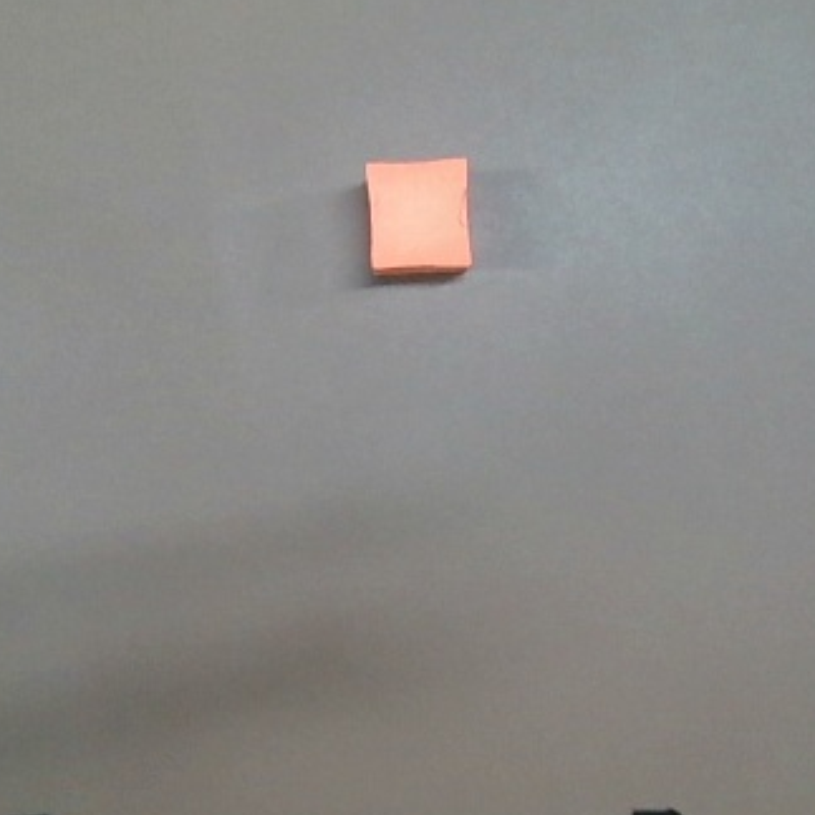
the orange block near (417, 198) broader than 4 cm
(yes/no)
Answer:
Yes.
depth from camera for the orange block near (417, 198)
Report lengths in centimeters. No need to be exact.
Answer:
58 cm.
